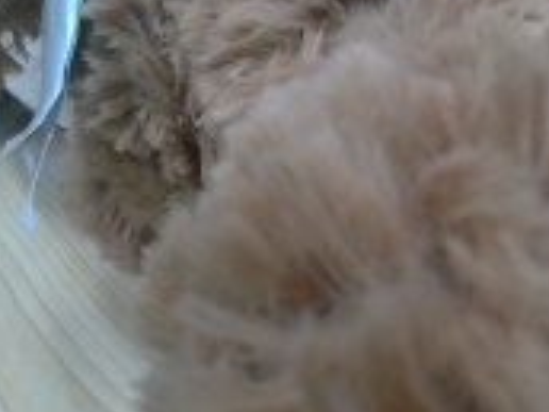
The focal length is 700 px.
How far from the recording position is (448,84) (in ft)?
0.23

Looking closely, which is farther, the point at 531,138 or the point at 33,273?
the point at 33,273

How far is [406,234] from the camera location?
0.210ft

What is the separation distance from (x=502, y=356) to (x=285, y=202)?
0.03 meters

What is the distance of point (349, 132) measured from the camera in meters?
0.07

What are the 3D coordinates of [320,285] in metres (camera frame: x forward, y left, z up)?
(0.065, -0.005, -0.007)

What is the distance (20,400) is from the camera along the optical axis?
0.650 feet

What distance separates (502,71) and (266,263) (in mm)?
32

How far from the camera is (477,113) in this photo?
0.07 metres

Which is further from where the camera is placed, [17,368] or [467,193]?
[17,368]

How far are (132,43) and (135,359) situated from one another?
4.01 inches

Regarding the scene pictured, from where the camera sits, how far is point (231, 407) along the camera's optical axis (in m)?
0.06

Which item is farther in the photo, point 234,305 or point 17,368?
point 17,368

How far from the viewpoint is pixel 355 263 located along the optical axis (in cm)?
6.4

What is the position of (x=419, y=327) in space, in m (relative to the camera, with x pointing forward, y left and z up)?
(0.059, -0.013, -0.010)

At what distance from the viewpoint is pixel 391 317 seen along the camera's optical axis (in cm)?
6.0

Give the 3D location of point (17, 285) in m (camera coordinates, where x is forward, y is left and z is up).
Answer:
(0.238, 0.079, -0.026)

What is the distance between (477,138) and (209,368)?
0.03 meters

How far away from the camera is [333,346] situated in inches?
2.41

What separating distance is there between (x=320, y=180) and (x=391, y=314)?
0.01 m
